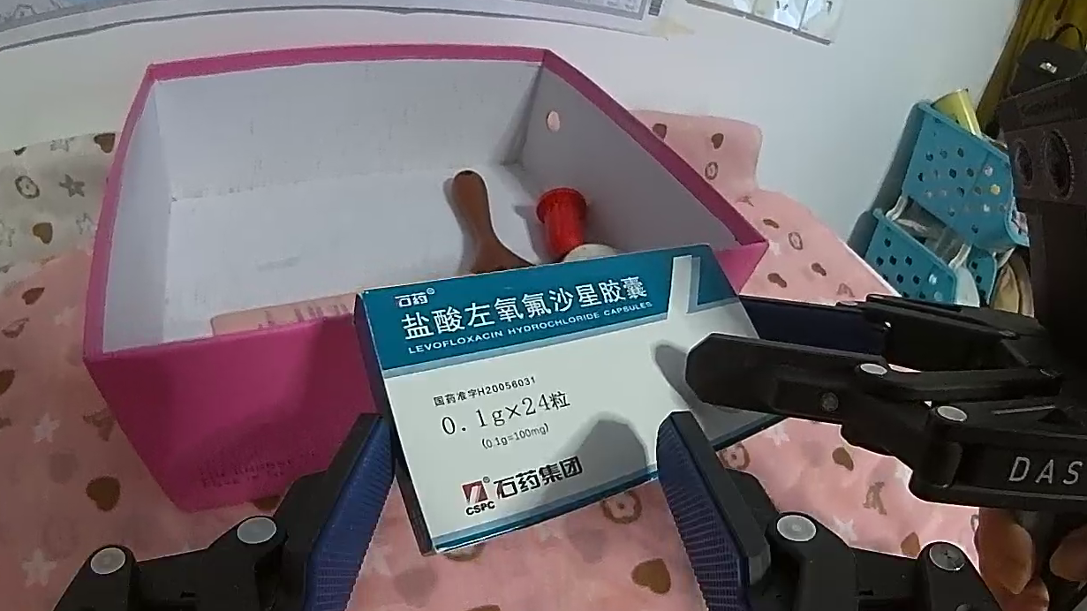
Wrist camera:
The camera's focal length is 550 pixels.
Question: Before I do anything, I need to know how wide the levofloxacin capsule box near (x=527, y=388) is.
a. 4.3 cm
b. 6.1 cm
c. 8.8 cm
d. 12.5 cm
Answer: b

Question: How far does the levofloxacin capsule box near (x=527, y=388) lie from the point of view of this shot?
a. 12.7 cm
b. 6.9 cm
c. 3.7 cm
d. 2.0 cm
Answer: a

